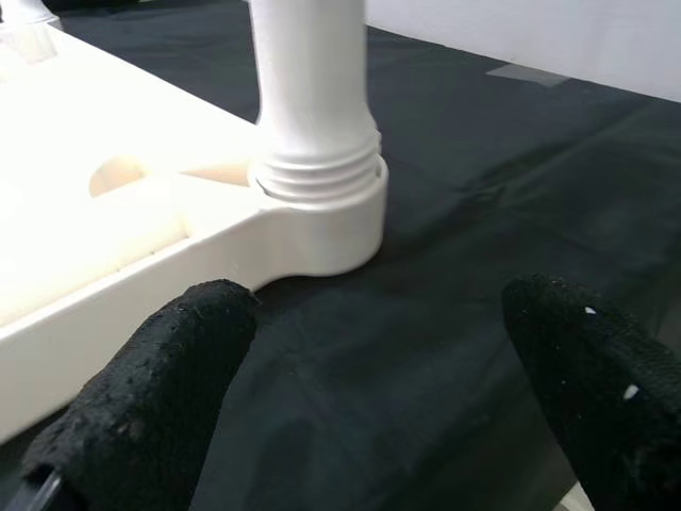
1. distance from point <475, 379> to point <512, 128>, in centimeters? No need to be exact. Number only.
22
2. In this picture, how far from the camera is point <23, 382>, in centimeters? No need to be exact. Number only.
14
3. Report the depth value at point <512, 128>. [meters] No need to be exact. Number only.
0.31
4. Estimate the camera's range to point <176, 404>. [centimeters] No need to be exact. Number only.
7
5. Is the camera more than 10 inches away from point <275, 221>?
No
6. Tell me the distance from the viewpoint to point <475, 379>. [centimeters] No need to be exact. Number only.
15
